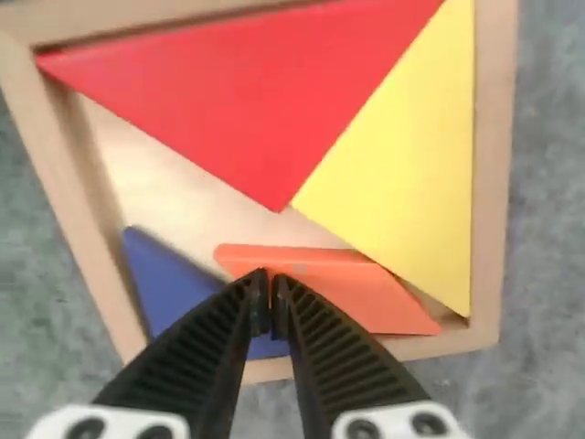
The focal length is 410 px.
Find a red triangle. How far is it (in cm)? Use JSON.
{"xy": [247, 101], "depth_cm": 10.3}
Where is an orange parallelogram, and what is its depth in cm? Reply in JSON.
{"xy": [356, 284], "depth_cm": 12.8}
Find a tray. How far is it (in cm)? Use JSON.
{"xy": [494, 137], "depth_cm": 10.8}
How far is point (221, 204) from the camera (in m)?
0.124
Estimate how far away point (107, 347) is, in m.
0.146
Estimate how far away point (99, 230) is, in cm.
11.8
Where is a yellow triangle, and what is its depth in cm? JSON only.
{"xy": [402, 184], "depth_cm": 11.3}
